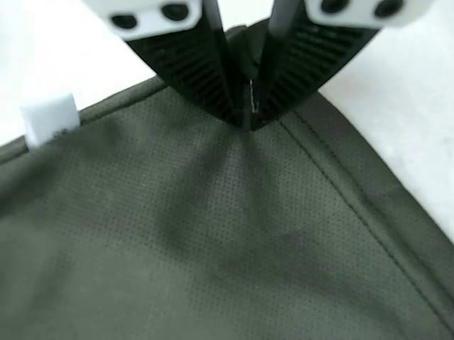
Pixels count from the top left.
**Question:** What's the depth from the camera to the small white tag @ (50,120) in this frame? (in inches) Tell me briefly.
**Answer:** 4.6in, roughly.

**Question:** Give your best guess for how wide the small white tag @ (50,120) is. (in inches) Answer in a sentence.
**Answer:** I'd say 0.5in.

